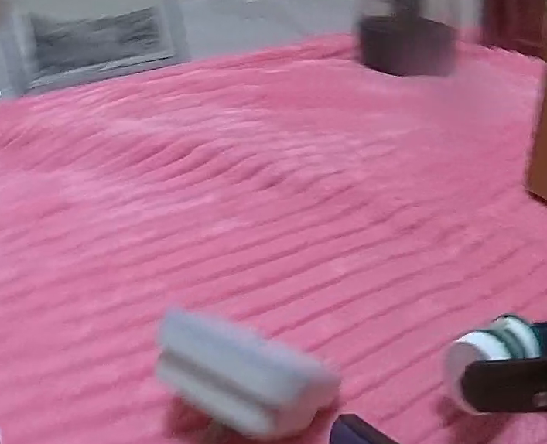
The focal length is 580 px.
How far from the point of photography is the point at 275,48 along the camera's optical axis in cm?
70.6

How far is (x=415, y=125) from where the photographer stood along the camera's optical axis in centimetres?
48.9

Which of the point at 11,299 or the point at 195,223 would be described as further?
the point at 195,223

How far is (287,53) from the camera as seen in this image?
2.286ft

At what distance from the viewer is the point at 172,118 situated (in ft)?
1.576

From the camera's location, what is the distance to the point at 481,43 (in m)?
0.794

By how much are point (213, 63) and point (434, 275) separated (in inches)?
17.17

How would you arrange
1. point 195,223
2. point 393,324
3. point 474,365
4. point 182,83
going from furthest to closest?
point 182,83, point 195,223, point 393,324, point 474,365

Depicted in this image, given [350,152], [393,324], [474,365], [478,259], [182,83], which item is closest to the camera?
[474,365]

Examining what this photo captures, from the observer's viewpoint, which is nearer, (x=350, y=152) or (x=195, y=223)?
(x=195, y=223)

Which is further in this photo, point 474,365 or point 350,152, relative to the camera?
point 350,152

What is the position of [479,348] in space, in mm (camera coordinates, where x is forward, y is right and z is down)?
(192, 74, 42)

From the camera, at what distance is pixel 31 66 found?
62.7cm

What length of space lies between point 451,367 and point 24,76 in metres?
0.595

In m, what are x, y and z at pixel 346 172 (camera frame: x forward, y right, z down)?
(0.392, 0.050, -0.034)

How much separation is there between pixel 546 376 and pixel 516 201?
23.8 cm

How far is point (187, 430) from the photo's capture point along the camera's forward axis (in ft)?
0.715

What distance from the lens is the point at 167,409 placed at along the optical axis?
22.7 cm

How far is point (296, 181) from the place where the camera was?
386 mm

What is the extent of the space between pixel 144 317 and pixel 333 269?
0.341 feet

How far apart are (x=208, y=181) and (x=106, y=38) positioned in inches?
14.70

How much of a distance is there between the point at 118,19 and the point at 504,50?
1.725 feet

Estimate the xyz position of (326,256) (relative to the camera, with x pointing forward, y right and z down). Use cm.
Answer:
(32.2, 2.9, 1.9)
